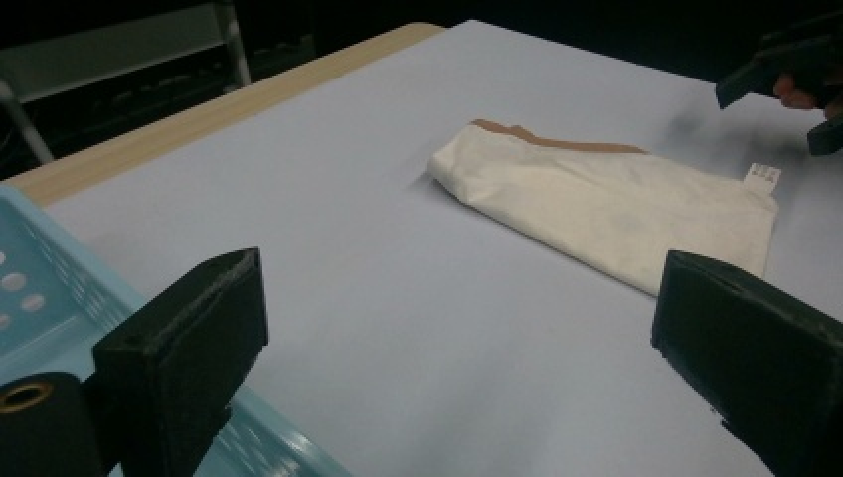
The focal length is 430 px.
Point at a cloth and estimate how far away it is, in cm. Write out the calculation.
Position in the image: (605, 199)
Endpoints: (444, 187), (770, 240)
Size in pixels = √((770 - 444)² + (240 - 187)²) = 330 px
Real size ≈ 22.9 cm
Distance = focal length × real size / size in pixels = 430 × 22.9 / 330 = 29.8 cm
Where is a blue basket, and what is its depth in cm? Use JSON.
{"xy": [40, 289], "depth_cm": 21.8}
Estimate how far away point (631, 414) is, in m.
0.215
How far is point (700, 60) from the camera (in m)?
0.682
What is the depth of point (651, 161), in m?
0.356
